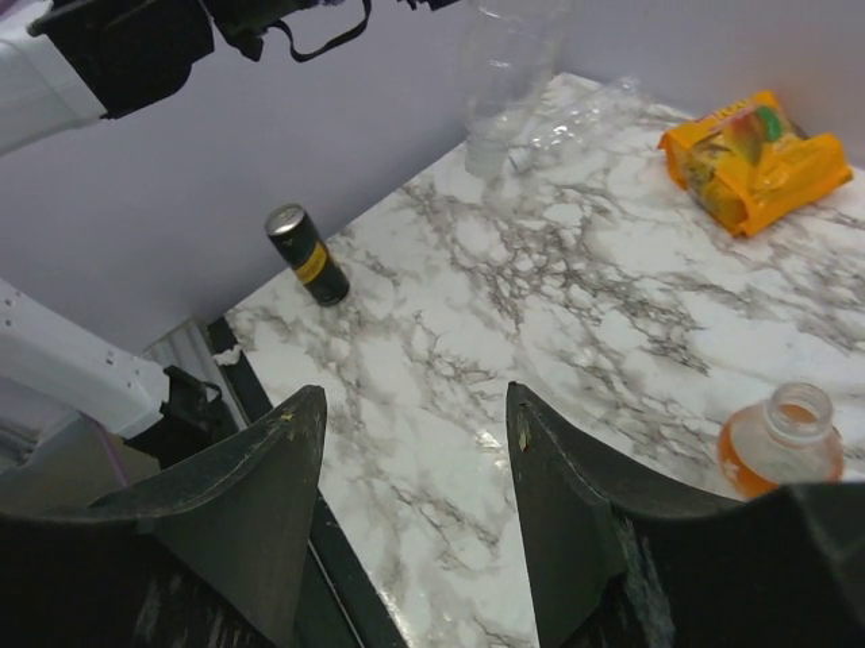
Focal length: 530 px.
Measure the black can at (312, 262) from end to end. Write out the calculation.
Real size ≈ 14.8 cm
Opposite edges: (277, 209), (338, 301)
Size in pixels = √((338 − 277)² + (301 − 209)²) = 110 px
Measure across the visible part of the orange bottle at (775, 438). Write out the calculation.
Real size ≈ 6.6 cm
Opposite edges: (718, 451), (833, 427)
Size in pixels = √((833 − 718)² + (451 − 427)²) = 117 px
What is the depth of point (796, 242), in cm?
57.3
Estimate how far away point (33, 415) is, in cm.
76.1
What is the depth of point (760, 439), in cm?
28.7
